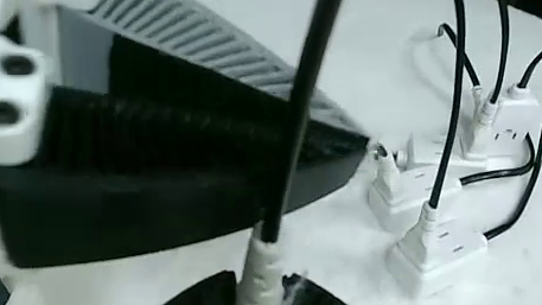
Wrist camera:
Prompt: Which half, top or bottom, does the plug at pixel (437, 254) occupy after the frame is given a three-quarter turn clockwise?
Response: top

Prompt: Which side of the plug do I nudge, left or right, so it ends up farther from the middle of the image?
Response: left

